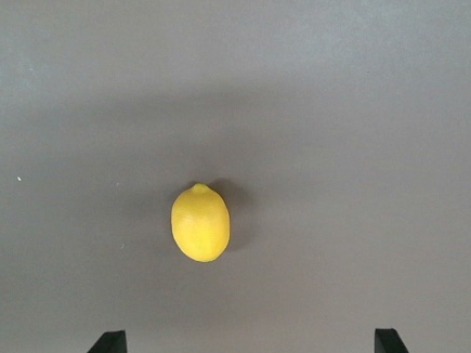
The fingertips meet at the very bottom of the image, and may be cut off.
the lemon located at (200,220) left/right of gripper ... left
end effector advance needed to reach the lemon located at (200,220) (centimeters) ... 29.0
